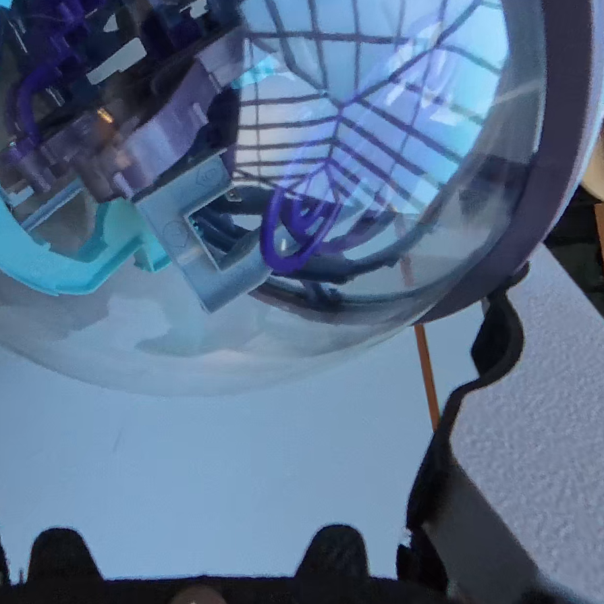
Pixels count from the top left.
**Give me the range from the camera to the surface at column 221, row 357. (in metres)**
0.108 m or so.

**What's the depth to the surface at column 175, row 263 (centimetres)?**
Looks like 9.2 cm.

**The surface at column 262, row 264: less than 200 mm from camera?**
yes

